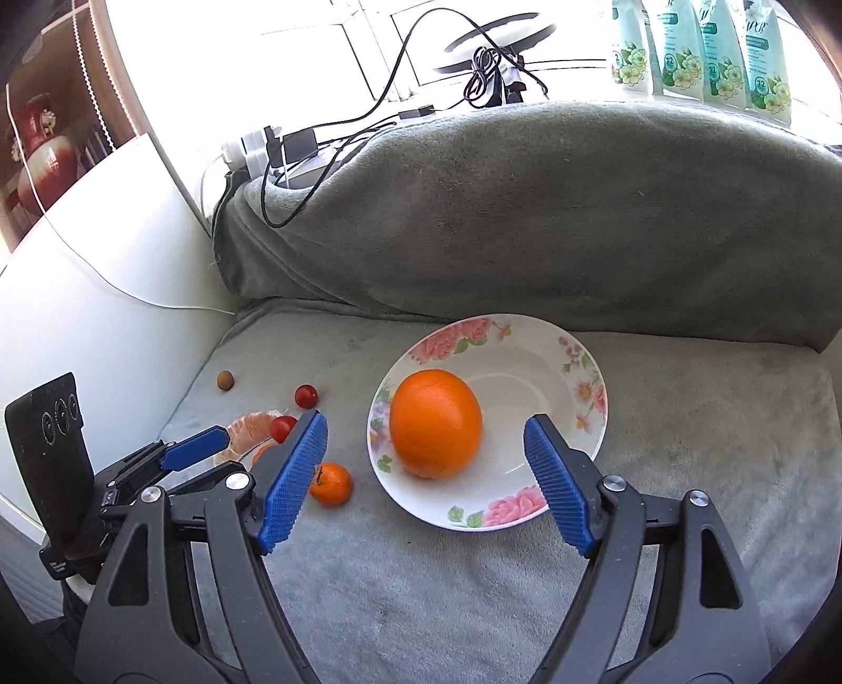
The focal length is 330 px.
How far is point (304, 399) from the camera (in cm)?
31.2
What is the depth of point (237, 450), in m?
0.299
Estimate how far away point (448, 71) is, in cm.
36.8
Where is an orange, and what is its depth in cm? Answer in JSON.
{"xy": [435, 424], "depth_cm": 19.7}
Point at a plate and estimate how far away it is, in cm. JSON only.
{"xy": [527, 369], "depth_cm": 25.5}
